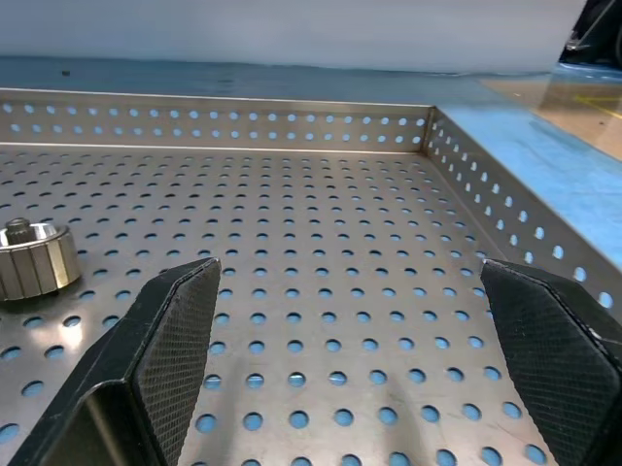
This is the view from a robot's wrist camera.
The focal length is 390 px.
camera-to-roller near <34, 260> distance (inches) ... 7
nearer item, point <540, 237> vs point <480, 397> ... point <480, 397>
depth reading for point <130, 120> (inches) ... 12
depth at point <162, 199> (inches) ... 10
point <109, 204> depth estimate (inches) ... 9
